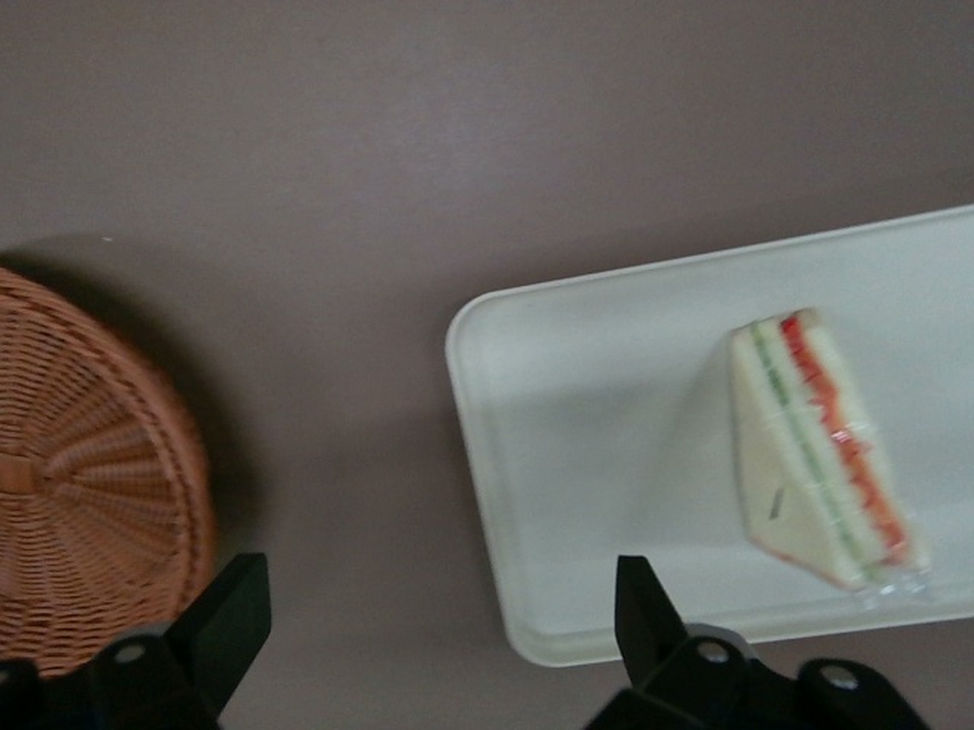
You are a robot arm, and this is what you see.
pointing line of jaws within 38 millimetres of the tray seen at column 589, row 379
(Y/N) N
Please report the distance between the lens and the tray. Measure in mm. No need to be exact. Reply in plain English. I'd say 359 millimetres.
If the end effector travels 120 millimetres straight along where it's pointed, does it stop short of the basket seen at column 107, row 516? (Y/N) Y
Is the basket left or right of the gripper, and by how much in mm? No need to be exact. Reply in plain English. About 240 millimetres left.
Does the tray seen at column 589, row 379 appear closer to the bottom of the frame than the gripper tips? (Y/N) N.
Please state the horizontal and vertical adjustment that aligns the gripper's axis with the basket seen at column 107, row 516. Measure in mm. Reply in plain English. You'd move 240 millimetres left and 79 millimetres down.
